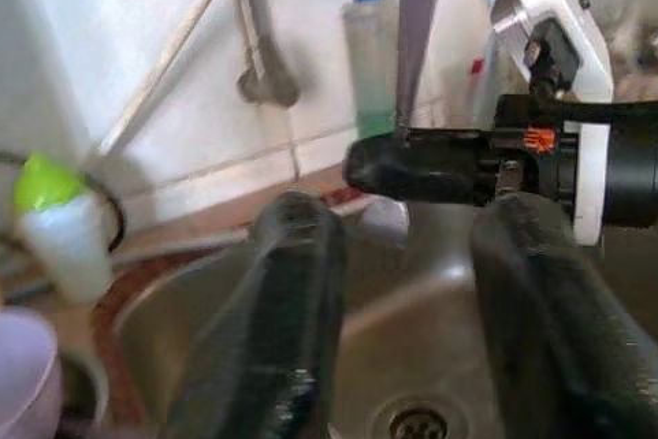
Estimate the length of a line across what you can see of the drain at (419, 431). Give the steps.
True size ≈ 8.4 cm
Opposite edges: (371, 431), (467, 431)
Size in the image = 467 - 371 = 96 px
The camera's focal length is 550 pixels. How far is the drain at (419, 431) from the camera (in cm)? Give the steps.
Depth = focal length · true size / size in the image = 550 · 8.4 / 96 = 48.1 cm
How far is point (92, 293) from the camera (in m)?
0.430
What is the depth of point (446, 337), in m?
0.584
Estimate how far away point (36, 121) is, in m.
0.465
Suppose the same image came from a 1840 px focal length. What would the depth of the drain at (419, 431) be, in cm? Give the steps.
Depth = focal length · true size / size in the image = 1840 · 8.4 / 96 = 161.0 cm
